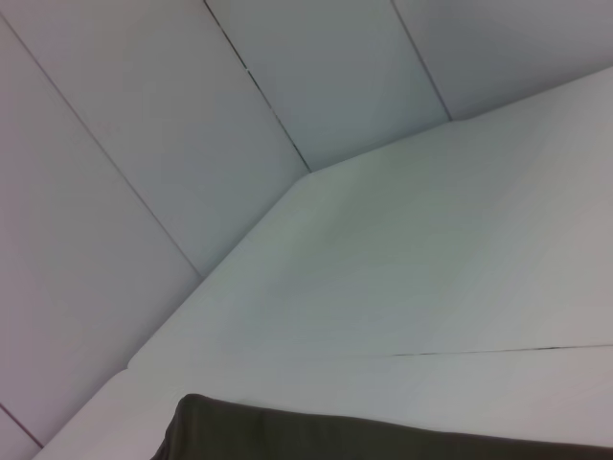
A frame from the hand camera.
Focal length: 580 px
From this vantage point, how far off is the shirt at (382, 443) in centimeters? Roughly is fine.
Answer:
46 centimetres
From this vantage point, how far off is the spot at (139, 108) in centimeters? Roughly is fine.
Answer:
106 centimetres
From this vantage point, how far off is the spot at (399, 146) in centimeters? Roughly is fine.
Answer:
109 centimetres
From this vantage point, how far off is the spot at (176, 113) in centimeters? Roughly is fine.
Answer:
111 centimetres
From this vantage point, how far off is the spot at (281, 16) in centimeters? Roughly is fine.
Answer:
111 centimetres
